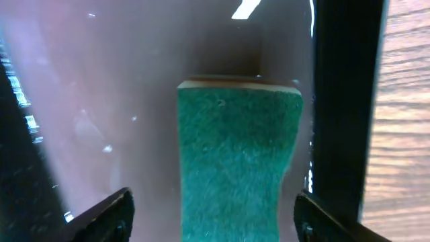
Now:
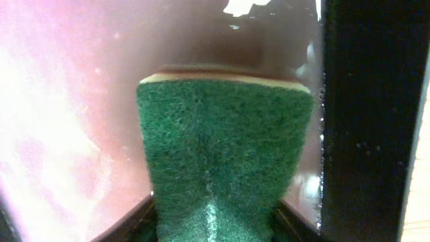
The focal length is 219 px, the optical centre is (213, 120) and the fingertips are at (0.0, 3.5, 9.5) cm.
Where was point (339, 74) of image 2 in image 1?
[325, 70]
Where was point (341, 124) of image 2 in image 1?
[325, 117]
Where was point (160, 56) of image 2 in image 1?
[179, 56]
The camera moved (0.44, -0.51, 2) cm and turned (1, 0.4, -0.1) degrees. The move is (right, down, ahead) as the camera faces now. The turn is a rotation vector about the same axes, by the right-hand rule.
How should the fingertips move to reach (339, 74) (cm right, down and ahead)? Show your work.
Match in image 1: (325, 70)
Lens distortion: small
Without the rotation = (325, 70) rotated by (-1, -0.4, 0.1) degrees = (323, 74)
Parallax in x = 323 - 339 = -16 px
Pixels from centre = 323 - 213 = 110 px
Depth = (focal length * move right - pixels from centre * move ahead) / parallax = (219 * 0.44 - 110 * 2) / (-16) = (96.36 - 220) / (-16) = -123.64 / (-16) = 7.7 cm
Right of the camera = (x - centre x) * depth / focal length = (339 - 213) * 7.7 / 219 = 4.4 cm
Down from the camera = (y - centre y) * depth / focal length = (74 - 120) * 7.7 / 219 = -1.6 cm
Offset = (right, down, depth) - fingertips = (4.4, -1.6, 7.7) - (0.0, 3.5, 9.5) = (4.4, -5.1, -1.8) cm
If I closed now, would that point be between the fingertips? no
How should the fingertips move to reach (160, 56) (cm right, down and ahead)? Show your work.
Match in image 1: (179, 56)
Lens distortion: small
Without the rotation = (179, 56) rotated by (-1, -0.4, 0.1) degrees = (178, 60)
Parallax in x = 178 - 160 = 18 px
Pixels from centre = 178 - 213 = -35 px
Depth = (focal length * move right - pixels from centre * move ahead) / parallax = (219 * 0.44 - (-35) * 2) / 18 = (96.36 - (-70)) / 18 = 166.36 / 18 = 9.2 cm
Right of the camera = (x - centre x) * depth / focal length = (160 - 213) * 9.2 / 219 = -2.2 cm
Down from the camera = (y - centre y) * depth / focal length = (56 - 120) * 9.2 / 219 = -2.7 cm
Offset = (right, down, depth) - fingertips = (-2.2, -2.7, 9.2) - (0.0, 3.5, 9.5) = (-2.2, -6.2, -0.3) cm
If I closed now, would that point be between the fingertips? no
